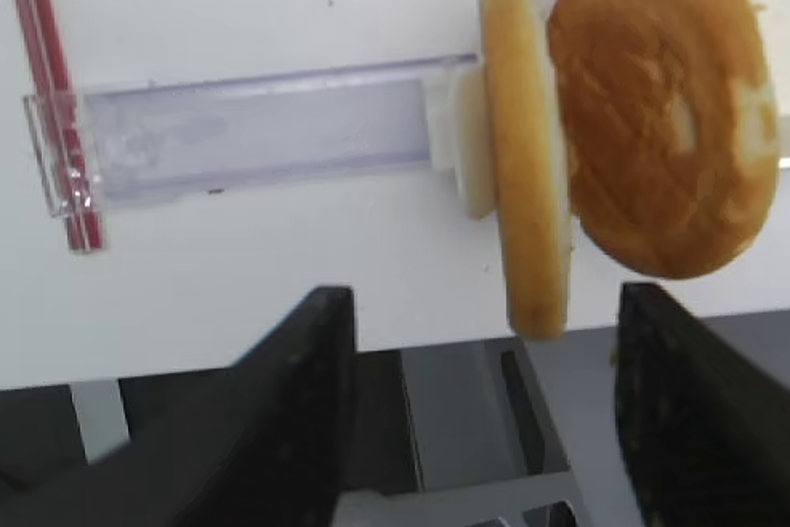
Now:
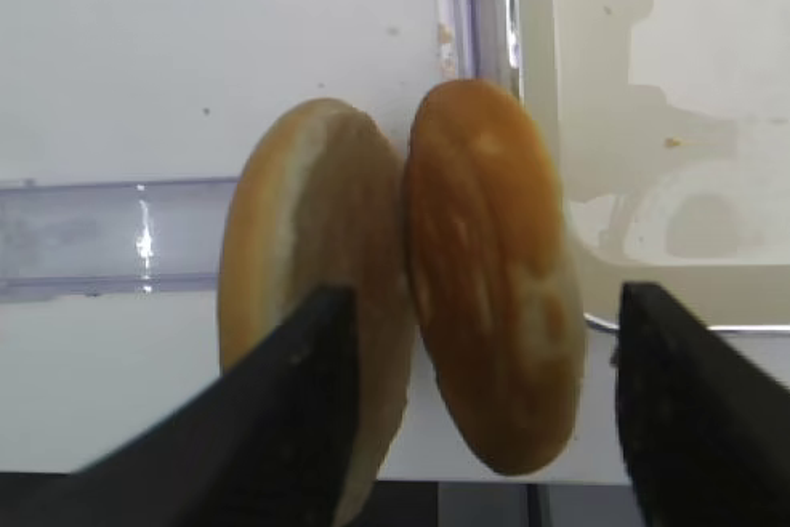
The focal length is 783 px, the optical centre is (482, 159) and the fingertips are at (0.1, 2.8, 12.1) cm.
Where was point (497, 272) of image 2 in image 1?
[709, 92]
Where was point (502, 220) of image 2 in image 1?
[719, 43]
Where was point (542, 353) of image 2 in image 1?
[759, 151]
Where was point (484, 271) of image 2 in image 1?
[687, 98]
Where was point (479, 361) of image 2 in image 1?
[667, 182]
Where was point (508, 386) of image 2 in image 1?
[714, 190]
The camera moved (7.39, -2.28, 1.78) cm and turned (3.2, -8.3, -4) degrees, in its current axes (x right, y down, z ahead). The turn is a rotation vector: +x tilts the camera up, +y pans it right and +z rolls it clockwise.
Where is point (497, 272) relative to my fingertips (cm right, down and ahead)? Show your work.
In image 1: (709, 92)
Lens distortion: small
Corrected for the turn = (709, 92) rotated by (-3.2, 8.3, 4) degrees = (840, 154)
Parallax in x = 840 − 497 = 343 px
Pixels from centre = 840 − 482 = 358 px
Depth = (focal length × move right − pixels from centre × move ahead) / parallax = (783 × 7.39 − 358 × 1.78) / 343 = (5786.37 − 637.24) / 343 = 5149.13 / 343 = 15.0 cm
Right of the camera = (x − centre x) × depth / focal length = (497 − 482) × 15.0 / 783 = 0.3 cm
Down from the camera = (y − centre y) × depth / focal length = (272 − 159) × 15.0 / 783 = 2.2 cm
From the fingertips = (right, down, depth) − fingertips = (0.3, 2.2, 15.0) − (0.1, 2.8, 12.1) = (0.2, -0.6, 2.9) cm
Between the fingers? no
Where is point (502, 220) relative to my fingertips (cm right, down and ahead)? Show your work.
In image 1: (719, 43)
Lens distortion: small
Corrected for the turn = (719, 43) rotated by (-3.2, 8.3, 4) degrees = (854, 104)
Parallax in x = 854 − 502 = 352 px
Pixels from centre = 854 − 482 = 372 px
Depth = (focal length × move right − pixels from centre × move ahead) / parallax = (783 × 7.39 − 372 × 1.78) / 352 = (5786.37 − 662.16) / 352 = 5124.21 / 352 = 14.6 cm
Right of the camera = (x − centre x) × depth / focal length = (502 − 482) × 14.6 / 783 = 0.4 cm
Down from the camera = (y − centre y) × depth / focal length = (220 − 159) × 14.6 / 783 = 1.1 cm
From the fingertips = (right, down, depth) − fingertips = (0.4, 1.1, 14.6) − (0.1, 2.8, 12.1) = (0.3, -1.7, 2.5) cm
Between the fingers? no
